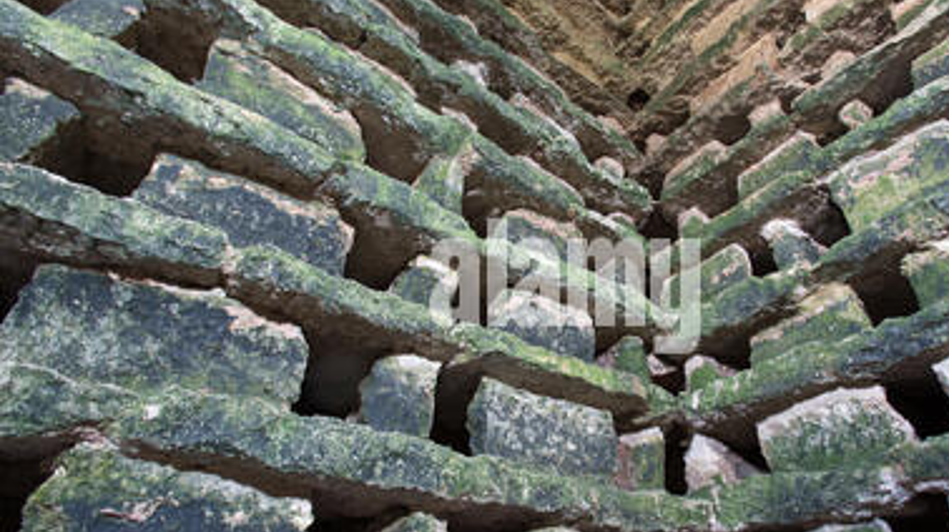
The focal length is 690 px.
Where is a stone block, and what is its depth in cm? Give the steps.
Position in the image: (247, 212)
Endpoints: (146, 176), (350, 247)
Size in the image = √((350 − 146)² + (247 − 176)²) = 216 px
Real size ≈ 32.0 cm
Distance from the camera = focal length × real size / size in the image = 690 × 32.0 / 216 = 102.2 cm
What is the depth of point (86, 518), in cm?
74.3
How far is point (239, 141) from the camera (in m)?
1.025
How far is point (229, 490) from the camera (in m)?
0.833
